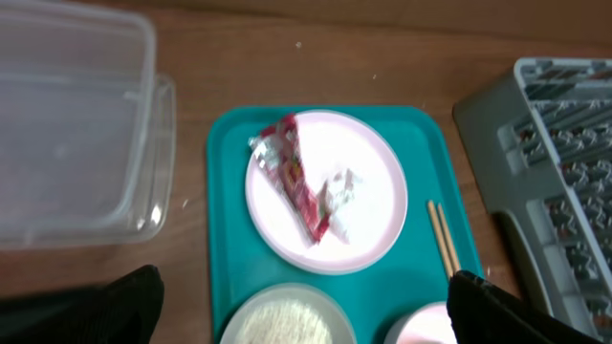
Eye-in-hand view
Operator: How far do the fingertips need to slide left or right to match up with the white plate at (340,143)?
Robot: I'd say 4.1 cm right.
Operator: Measured only along the gripper's pointing direction, how far away from the fingertips is the white plate at (340,143)?
Robot: 28.7 cm in the pointing direction.
